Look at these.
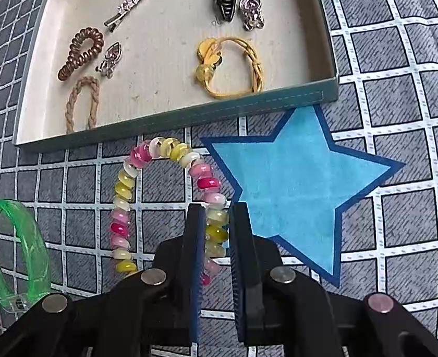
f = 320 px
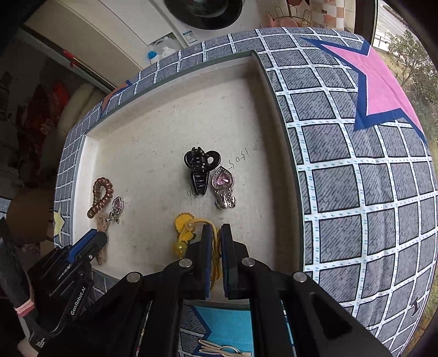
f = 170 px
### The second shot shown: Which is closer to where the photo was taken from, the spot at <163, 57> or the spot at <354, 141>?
the spot at <354, 141>

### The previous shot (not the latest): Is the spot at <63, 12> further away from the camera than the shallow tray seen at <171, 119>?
yes

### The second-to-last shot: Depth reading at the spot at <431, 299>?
16.2 centimeters

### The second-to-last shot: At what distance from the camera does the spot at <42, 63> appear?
29.8 centimeters

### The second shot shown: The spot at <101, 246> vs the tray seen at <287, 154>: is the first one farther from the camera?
yes

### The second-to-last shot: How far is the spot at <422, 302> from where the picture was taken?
16.4 centimeters

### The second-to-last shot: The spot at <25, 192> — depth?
29.6 centimeters

